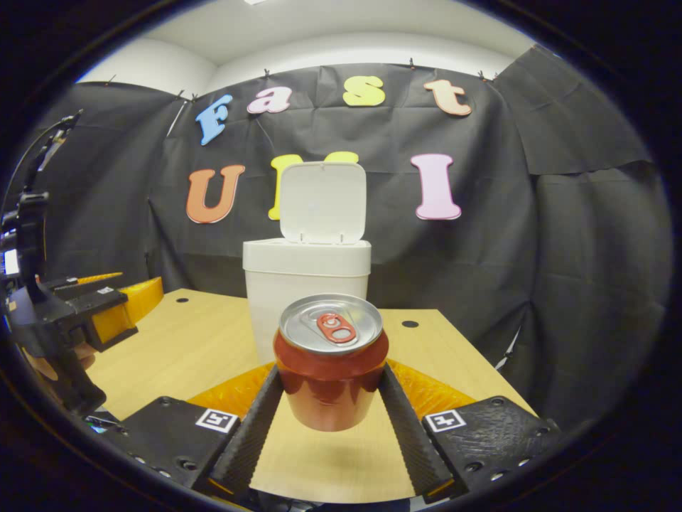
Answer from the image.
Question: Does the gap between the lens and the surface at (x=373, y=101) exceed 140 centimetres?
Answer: No

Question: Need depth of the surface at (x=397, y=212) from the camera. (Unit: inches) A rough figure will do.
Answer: 30 inches

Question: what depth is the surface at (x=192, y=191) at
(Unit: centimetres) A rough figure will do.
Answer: 85 centimetres

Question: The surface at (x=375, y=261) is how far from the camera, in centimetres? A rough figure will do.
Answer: 78 centimetres

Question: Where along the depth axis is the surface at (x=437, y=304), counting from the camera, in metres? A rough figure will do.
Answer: 0.78 metres

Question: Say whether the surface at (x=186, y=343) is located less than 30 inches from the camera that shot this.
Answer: Yes

